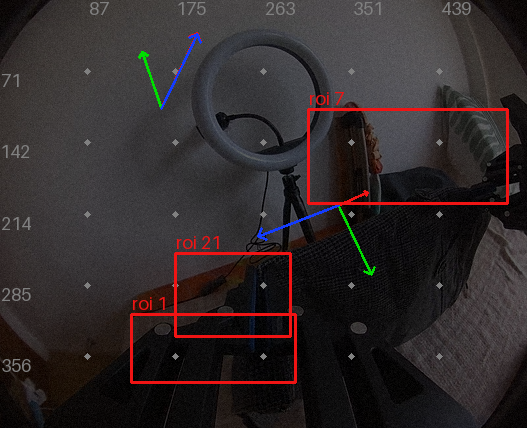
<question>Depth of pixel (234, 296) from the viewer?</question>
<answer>94 mm</answer>
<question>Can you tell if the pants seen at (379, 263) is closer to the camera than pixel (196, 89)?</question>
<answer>Yes</answer>
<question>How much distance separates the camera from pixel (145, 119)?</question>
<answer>308 mm</answer>
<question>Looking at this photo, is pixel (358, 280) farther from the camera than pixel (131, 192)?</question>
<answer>No</answer>
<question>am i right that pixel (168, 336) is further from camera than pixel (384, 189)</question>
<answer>No</answer>
